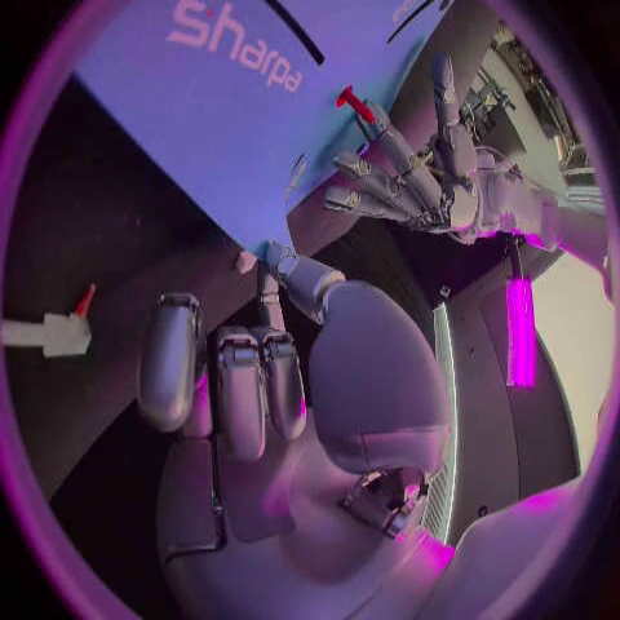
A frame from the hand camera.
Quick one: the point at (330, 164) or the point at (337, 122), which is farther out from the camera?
point at (330, 164)
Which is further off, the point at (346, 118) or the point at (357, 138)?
point at (357, 138)
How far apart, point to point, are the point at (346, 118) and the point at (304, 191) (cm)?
7.4
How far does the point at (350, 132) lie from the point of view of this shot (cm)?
13.6
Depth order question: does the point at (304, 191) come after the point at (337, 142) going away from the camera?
yep
